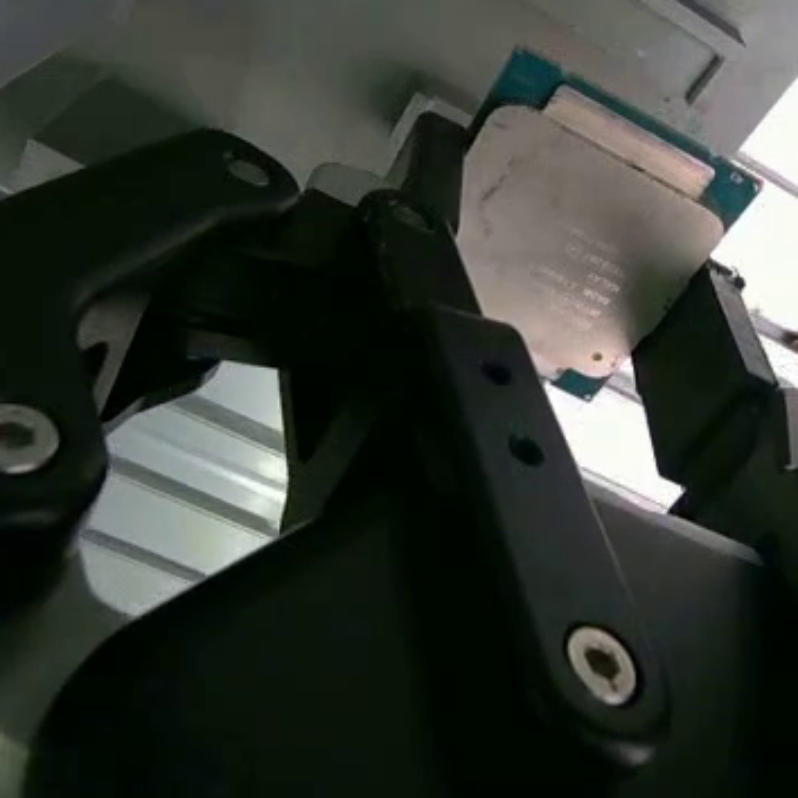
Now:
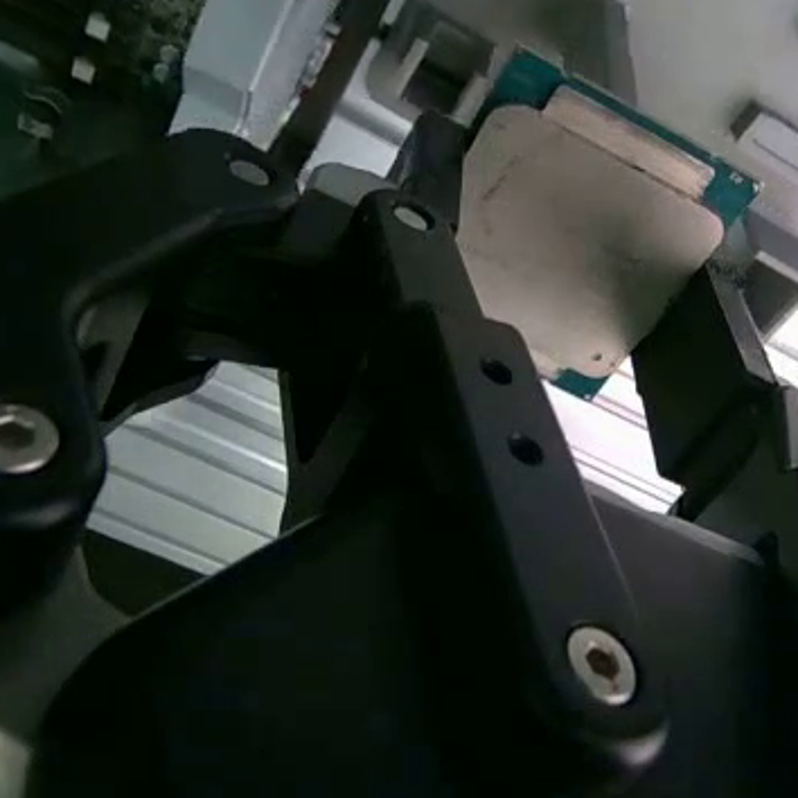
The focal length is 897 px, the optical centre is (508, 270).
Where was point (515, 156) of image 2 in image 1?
moved
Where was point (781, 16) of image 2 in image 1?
out of view
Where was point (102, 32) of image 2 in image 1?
out of view
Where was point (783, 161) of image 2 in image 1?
hidden
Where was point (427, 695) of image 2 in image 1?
on the gripper
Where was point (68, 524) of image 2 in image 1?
on the gripper
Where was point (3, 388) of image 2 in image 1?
on the gripper
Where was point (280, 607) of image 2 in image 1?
on the gripper
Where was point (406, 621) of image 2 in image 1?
on the gripper
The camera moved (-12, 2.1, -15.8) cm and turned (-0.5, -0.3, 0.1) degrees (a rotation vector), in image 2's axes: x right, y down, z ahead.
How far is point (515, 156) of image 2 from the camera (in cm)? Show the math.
In image 1: it moved, so can't triangulate
Depth: about 13.9 cm
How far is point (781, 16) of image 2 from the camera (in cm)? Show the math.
In image 1: out of view, so can't triangulate
Depth: about 35.4 cm
